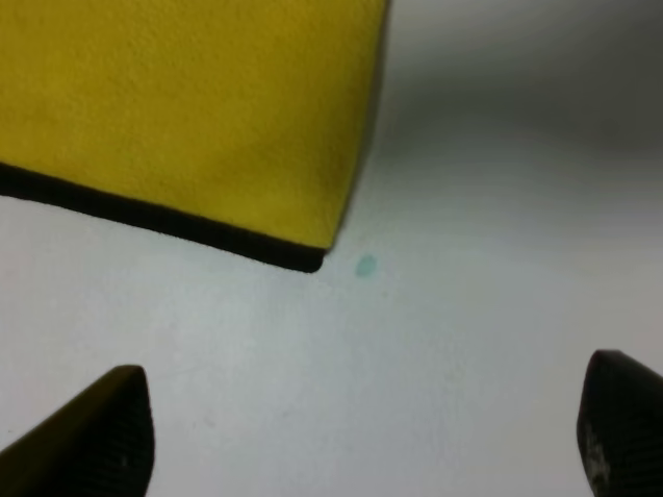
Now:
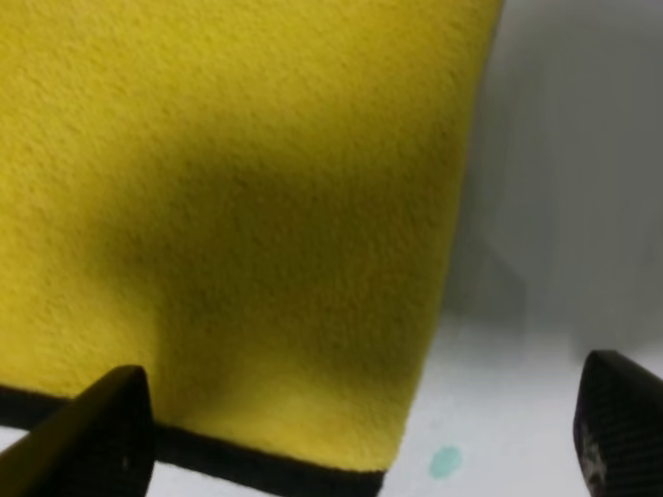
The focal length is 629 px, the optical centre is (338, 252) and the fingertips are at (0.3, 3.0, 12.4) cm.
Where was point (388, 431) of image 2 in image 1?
[324, 221]
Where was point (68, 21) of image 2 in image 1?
out of view
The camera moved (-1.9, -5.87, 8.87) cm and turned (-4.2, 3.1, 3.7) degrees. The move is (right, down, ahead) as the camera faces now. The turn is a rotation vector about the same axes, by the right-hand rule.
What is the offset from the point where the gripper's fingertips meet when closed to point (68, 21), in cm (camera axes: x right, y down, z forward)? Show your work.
Match in image 1: out of view, so can't triangulate
Estimated depth ≈ 12.3 cm
Right of the camera = (x − centre x) × depth ÷ focal length = (68 − 338) × 12.3 ÷ 629 = -5.3 cm
Down from the camera = (y − centre y) × depth ÷ focal length = (21 − 252) × 12.3 ÷ 629 = -4.5 cm
Offset = (right, down, depth) − fingertips = (-5.3, -4.5, 12.3) − (0.3, 3.0, 12.4) = (-5.6, -7.5, -0.1) cm
Is that point where the fingertips would close? no
